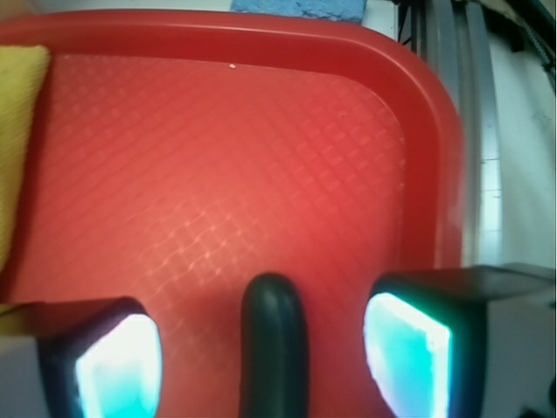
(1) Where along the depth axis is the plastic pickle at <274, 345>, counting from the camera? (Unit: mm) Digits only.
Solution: 95
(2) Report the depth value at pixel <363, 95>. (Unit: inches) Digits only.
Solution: 5.3
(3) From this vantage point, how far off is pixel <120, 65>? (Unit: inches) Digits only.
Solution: 5.7
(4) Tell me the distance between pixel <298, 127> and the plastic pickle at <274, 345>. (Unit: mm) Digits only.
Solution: 93
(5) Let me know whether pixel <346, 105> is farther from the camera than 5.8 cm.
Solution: yep
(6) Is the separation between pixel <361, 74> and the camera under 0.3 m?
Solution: yep
